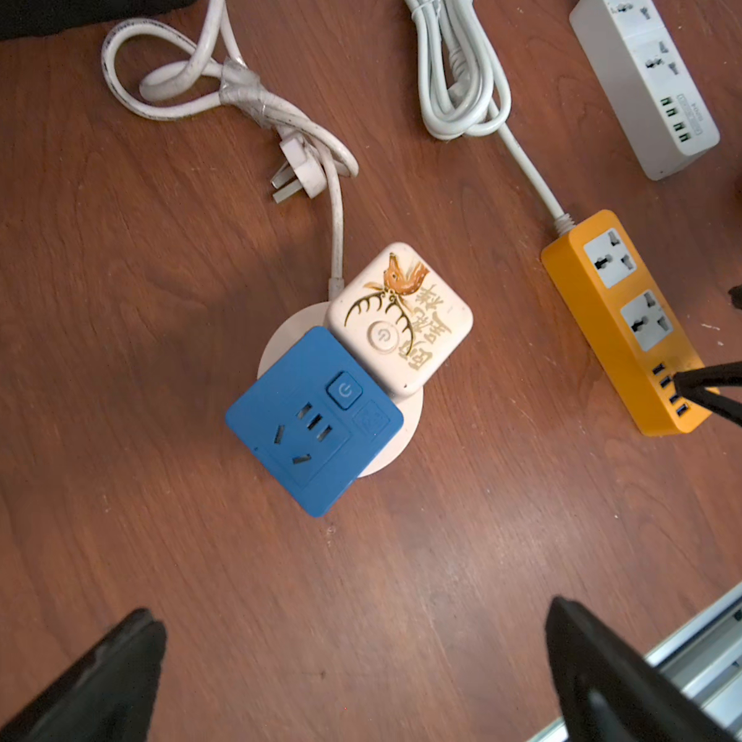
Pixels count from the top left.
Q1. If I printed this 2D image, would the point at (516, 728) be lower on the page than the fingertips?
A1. yes

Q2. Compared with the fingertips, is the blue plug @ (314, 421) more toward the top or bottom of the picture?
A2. top

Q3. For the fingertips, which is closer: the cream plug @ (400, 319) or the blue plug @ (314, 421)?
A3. the blue plug

